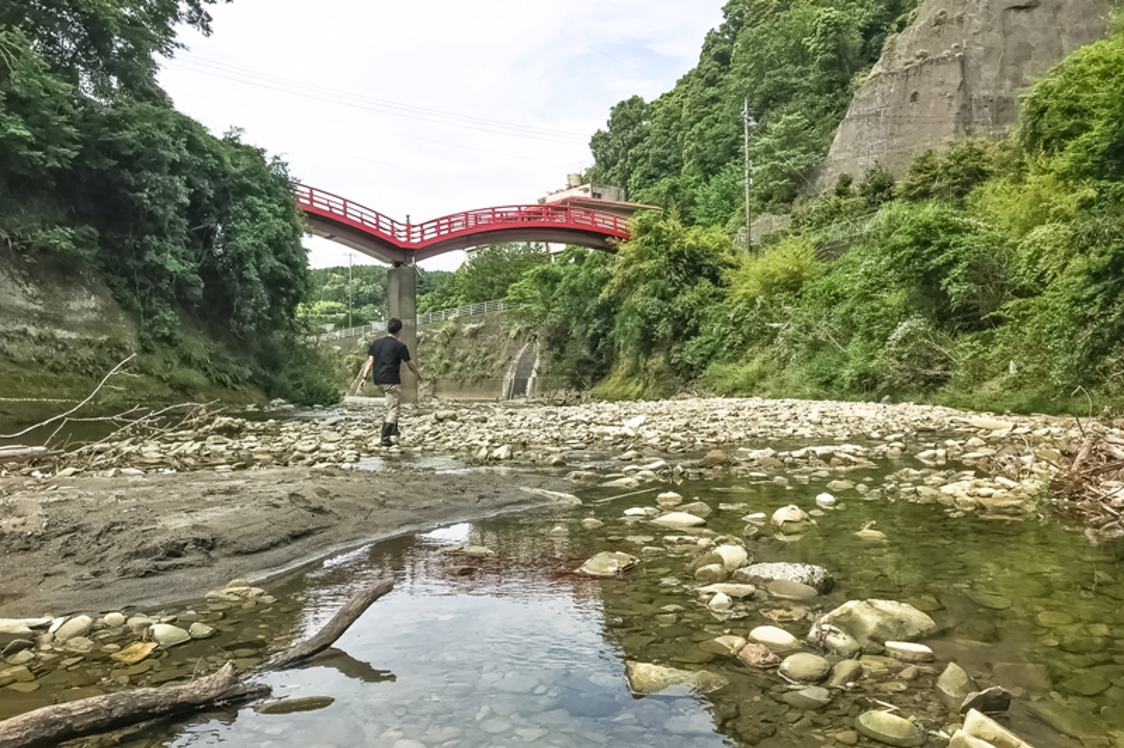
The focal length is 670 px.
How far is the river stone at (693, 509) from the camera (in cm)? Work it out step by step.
Opposite edges: (680, 505), (710, 514)
Physical size ~ 22.2 cm
Size in pixels = sqrt((710 - 680)**2 + (514 - 505)**2) = 31 px
Distance from the camera = focal length * physical size / size in pixels = 670 * 22.2 / 31 = 479.8 cm
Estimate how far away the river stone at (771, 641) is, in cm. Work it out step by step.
Opposite edges: (753, 628), (797, 648)
Physical size ~ 17.9 cm
Size in pixels = sqrt((797 - 753)**2 + (648 - 628)**2) = 48 px
Distance from the camera = focal length * physical size / size in pixels = 670 * 17.9 / 48 = 249.9 cm
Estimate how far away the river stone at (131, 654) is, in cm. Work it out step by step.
Opposite edges: (118, 662), (155, 642)
Physical size ~ 15.2 cm
Size in pixels = sqrt((155 - 118)**2 + (662 - 642)**2) = 42 px
Distance from the camera = focal length * physical size / size in pixels = 670 * 15.2 / 42 = 242.5 cm
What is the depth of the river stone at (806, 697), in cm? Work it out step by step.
Opposite edges: (781, 697), (830, 697)
Physical size ~ 15.1 cm
Size in pixels = 830 - 781 = 49 px
Distance from the camera = focal length * physical size / size in pixels = 670 * 15.1 / 49 = 206.5 cm
